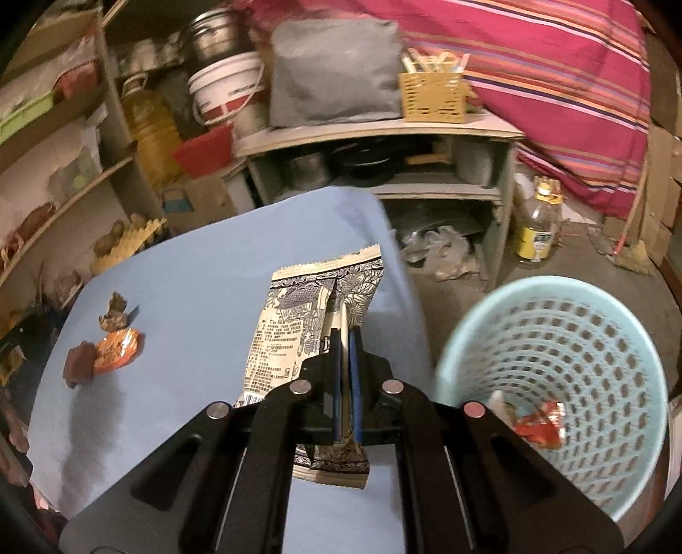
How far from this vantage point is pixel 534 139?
28.40 inches

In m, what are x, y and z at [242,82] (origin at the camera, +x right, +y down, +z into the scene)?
(-0.351, -0.678, 0.713)

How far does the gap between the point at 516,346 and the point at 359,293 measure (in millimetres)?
245

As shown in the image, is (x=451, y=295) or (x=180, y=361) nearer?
(x=180, y=361)

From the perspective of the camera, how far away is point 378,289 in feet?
0.874

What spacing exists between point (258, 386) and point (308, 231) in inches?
11.09

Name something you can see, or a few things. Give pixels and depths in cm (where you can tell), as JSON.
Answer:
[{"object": "red wrapper", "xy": [539, 424], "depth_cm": 22.7}, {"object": "pale blue mesh basket", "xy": [554, 341]}, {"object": "black-and-white printed wrapper", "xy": [316, 315], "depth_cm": 14.5}, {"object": "crumpled brown paper", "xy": [114, 311]}, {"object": "orange wrapper", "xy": [117, 350]}]

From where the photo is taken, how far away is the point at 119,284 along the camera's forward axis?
0.400 m

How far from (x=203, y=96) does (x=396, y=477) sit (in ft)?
3.685

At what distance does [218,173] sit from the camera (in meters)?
0.689

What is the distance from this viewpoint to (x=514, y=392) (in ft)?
0.985

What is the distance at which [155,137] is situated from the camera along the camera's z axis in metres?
0.718

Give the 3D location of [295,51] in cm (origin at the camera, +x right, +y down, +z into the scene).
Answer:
(-13.0, -63.5, 55.3)

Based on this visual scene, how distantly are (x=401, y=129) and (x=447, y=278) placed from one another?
1.860 feet

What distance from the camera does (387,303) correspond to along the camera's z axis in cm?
25.4

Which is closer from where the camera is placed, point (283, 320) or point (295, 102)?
point (283, 320)

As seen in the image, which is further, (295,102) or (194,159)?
(295,102)

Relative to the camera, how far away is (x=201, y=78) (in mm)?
660
